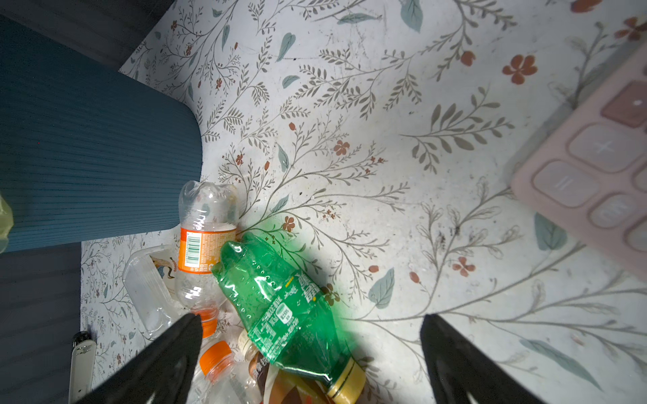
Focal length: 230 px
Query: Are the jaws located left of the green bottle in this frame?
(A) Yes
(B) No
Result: B
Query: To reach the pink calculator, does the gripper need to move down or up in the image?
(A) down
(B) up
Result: B
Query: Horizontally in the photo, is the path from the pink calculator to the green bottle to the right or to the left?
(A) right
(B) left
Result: B
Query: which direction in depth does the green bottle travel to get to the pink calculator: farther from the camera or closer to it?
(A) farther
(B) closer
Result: B
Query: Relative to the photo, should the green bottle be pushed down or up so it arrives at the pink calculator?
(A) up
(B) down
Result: A
